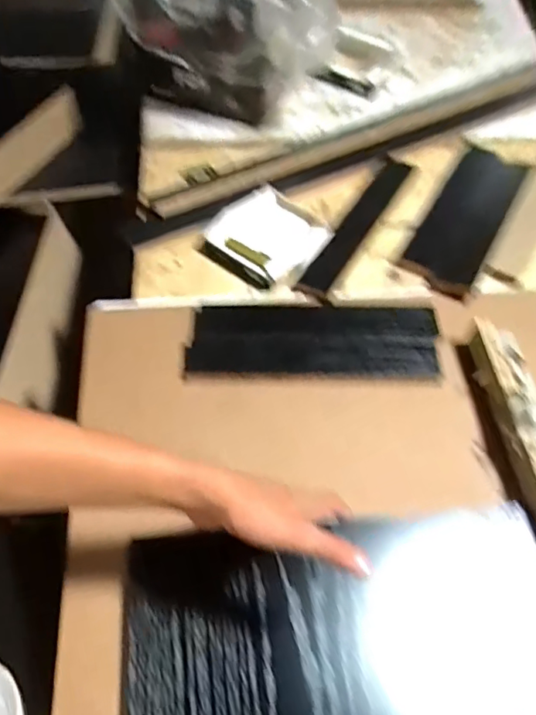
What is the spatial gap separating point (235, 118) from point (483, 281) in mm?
519

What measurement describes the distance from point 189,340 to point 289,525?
1.044ft

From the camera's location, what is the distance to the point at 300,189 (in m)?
0.874

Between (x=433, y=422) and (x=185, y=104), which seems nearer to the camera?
(x=433, y=422)

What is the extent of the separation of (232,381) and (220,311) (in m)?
0.104

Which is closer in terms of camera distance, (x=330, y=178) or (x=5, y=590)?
(x=330, y=178)

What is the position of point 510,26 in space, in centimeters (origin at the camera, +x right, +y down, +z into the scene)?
(50.4, -68.9, 124.4)

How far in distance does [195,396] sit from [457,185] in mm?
564

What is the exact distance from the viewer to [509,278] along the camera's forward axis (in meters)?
0.772

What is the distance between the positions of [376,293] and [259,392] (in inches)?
8.71

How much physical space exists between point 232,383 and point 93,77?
2.374 ft

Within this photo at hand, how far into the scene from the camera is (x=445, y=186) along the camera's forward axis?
35.92 inches

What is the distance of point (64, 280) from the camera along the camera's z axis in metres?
1.061

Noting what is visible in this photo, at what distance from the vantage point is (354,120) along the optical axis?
941 mm

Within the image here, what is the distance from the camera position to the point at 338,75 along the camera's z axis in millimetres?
966

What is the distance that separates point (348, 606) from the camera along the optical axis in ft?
1.662

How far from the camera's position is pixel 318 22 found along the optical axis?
83.4 cm

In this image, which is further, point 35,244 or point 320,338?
point 35,244

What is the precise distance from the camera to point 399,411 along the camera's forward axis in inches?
25.27

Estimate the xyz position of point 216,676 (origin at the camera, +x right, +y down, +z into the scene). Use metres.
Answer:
(-0.044, 0.274, 0.473)

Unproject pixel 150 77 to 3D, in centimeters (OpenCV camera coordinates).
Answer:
(-19.7, -46.6, 95.6)

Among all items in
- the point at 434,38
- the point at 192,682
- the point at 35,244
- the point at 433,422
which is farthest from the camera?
the point at 434,38

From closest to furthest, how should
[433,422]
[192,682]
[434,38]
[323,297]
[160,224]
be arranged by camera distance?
1. [192,682]
2. [433,422]
3. [323,297]
4. [160,224]
5. [434,38]
